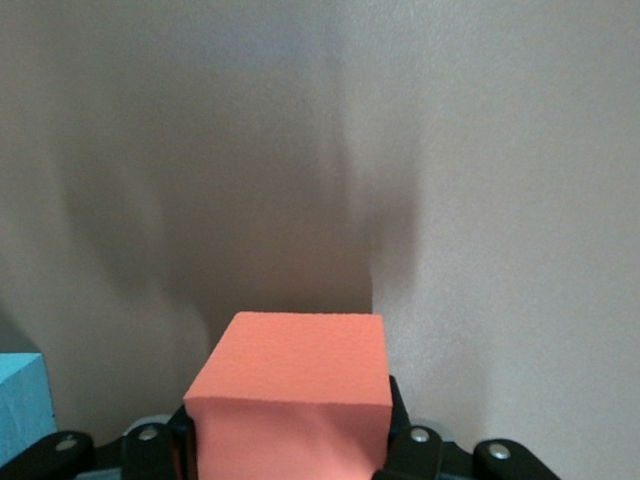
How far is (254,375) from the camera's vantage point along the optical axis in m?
0.133

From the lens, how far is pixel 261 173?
17.2 cm

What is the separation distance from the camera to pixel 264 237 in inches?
6.99

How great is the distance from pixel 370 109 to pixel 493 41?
0.168 feet

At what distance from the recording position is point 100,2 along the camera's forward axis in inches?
6.32

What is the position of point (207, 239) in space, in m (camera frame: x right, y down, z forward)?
(-0.047, 0.000, 0.179)

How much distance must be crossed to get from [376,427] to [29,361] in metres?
0.162

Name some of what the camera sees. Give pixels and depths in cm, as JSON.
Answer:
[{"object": "orange block", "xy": [290, 398], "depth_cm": 12.2}]

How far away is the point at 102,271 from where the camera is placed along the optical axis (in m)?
0.184

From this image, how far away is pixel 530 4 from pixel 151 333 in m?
0.202

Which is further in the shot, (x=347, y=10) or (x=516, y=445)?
(x=347, y=10)

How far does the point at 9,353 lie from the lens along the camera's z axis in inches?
7.69

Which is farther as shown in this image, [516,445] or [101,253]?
[101,253]

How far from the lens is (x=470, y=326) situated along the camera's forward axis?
18.2cm

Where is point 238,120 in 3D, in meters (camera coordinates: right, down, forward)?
(-0.032, -0.047, 0.168)

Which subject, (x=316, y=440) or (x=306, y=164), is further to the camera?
(x=306, y=164)

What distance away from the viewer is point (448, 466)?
0.349 feet

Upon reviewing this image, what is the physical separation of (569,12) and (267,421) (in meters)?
0.176
